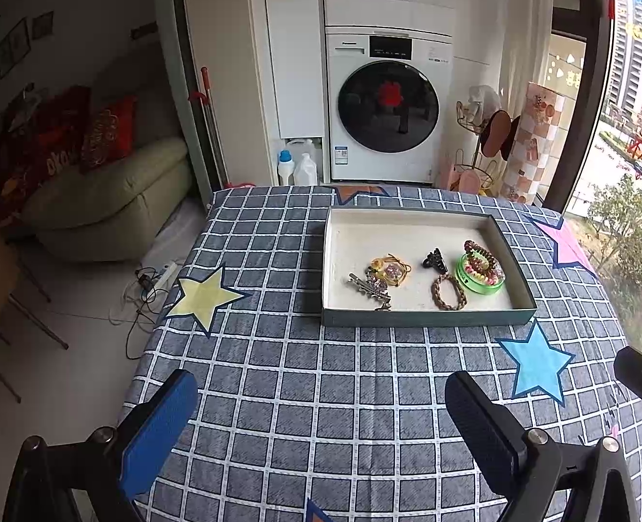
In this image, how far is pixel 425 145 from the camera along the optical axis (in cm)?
142.6

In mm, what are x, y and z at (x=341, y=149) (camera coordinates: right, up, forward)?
(109, 597, 1515)

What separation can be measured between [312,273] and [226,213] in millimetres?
235

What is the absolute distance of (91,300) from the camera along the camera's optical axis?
1132 millimetres

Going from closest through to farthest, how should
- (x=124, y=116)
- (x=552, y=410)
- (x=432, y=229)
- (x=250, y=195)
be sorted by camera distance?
(x=552, y=410) → (x=432, y=229) → (x=250, y=195) → (x=124, y=116)

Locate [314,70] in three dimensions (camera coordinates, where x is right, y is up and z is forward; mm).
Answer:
(-28, 927, 1231)

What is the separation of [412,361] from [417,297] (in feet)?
0.315

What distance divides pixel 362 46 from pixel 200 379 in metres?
1.428

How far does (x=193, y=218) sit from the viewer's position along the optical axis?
1.485m

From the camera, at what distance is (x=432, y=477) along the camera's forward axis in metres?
0.222

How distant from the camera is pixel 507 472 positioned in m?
0.054

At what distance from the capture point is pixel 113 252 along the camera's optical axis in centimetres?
110.1

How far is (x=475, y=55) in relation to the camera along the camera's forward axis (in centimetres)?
105.4

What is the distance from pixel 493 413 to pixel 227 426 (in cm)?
28.6

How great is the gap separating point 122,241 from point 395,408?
122.0 cm

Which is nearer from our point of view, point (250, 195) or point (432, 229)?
point (432, 229)

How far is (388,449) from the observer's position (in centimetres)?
25.0

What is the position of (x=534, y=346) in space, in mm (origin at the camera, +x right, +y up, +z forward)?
(291, -109, 316)

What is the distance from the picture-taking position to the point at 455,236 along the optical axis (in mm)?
473

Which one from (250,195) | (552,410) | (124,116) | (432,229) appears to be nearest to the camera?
(552,410)

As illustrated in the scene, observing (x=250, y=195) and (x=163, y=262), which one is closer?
(x=250, y=195)

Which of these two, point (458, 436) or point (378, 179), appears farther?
point (378, 179)

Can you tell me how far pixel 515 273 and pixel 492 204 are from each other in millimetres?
220
